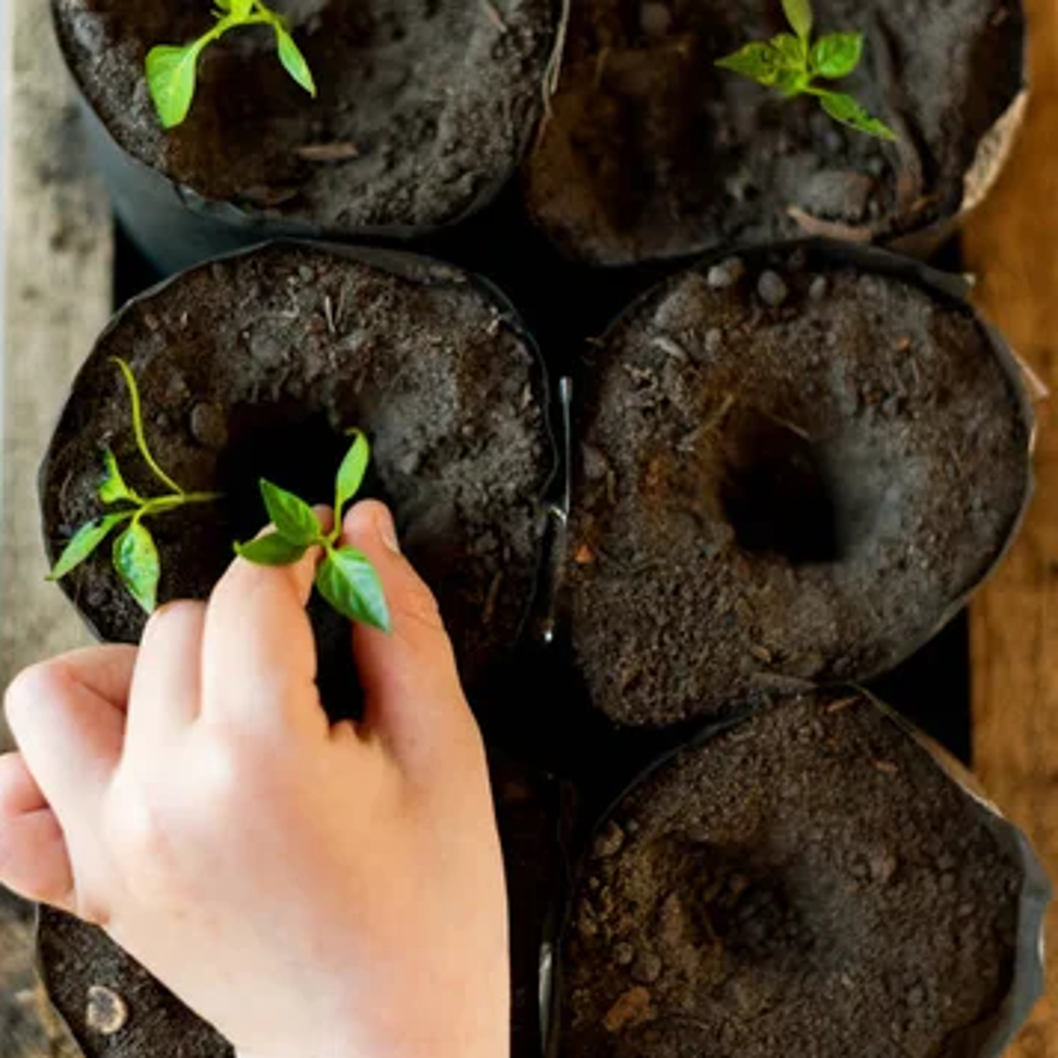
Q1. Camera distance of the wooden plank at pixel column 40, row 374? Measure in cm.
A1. 57.1

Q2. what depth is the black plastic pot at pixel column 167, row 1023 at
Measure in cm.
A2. 51.3

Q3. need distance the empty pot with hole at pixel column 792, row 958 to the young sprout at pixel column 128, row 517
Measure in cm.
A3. 15.6

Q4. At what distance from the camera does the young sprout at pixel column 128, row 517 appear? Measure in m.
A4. 0.501

